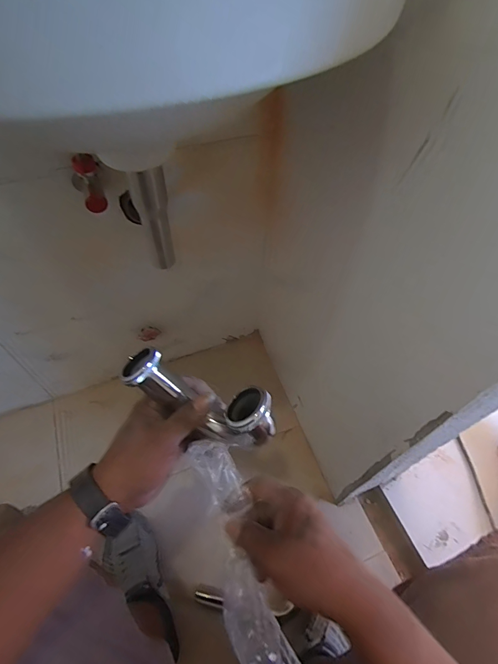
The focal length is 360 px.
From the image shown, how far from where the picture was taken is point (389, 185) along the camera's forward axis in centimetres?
57.4

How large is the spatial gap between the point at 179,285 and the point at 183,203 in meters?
0.202

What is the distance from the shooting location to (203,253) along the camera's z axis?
813mm

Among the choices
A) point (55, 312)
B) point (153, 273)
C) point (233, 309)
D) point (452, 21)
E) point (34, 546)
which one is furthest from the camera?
point (233, 309)

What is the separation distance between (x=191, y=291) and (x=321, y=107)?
0.474 meters

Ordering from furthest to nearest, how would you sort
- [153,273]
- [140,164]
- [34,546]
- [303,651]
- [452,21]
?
[153,273] > [303,651] > [452,21] > [140,164] > [34,546]

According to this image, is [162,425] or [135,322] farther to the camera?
[135,322]

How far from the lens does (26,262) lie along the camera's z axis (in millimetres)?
587

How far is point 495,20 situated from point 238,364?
0.836 m

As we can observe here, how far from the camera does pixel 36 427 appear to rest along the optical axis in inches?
35.67

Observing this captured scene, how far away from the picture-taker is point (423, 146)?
51.8cm

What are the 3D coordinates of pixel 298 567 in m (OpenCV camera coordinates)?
(0.039, 0.188, 0.287)

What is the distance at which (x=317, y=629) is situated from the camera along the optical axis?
596mm

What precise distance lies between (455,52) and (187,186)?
43.8cm

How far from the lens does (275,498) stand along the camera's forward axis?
33.1 cm

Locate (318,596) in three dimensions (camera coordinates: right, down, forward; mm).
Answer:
(54, 204, 277)

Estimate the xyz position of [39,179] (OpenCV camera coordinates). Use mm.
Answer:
(-295, -215, 505)

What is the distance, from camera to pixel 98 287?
73.5 centimetres

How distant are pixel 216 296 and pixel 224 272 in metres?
0.065

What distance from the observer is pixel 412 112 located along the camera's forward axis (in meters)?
0.497

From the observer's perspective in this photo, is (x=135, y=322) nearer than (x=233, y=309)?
Yes

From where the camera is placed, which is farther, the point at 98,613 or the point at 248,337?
the point at 248,337

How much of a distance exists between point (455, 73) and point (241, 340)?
2.368 feet
